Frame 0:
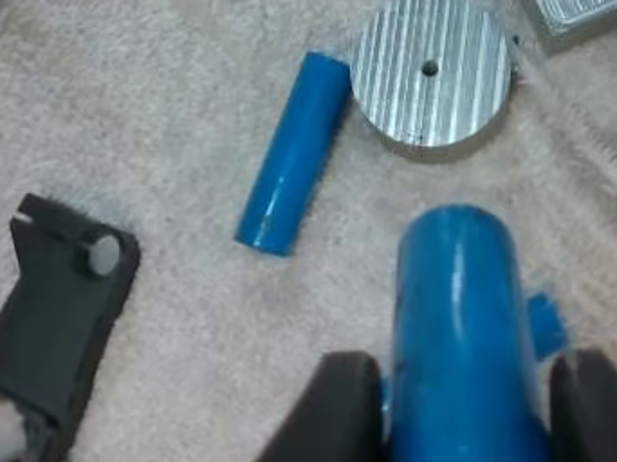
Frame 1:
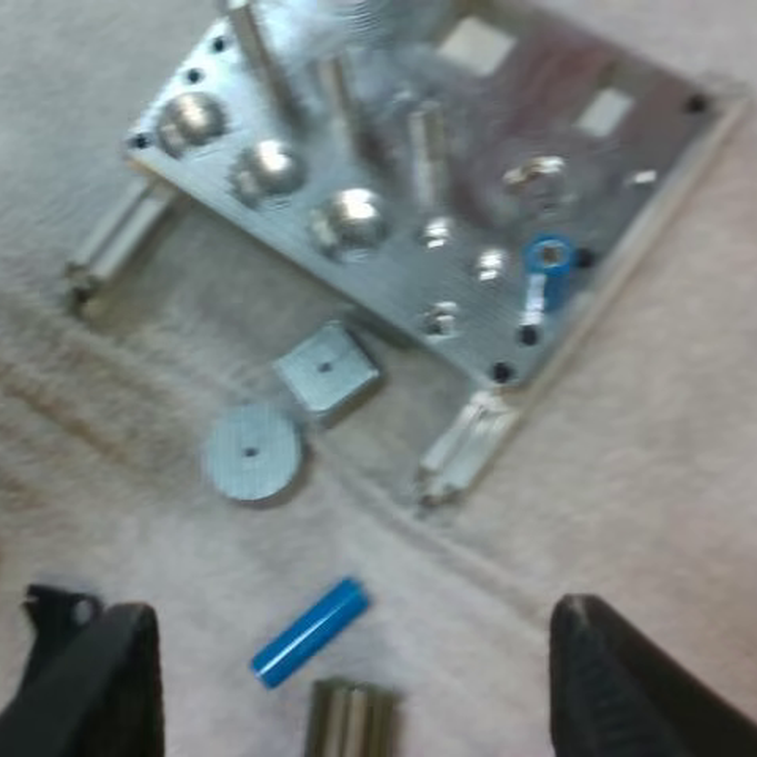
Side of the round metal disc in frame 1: left.
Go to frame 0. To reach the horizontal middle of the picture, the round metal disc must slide left.
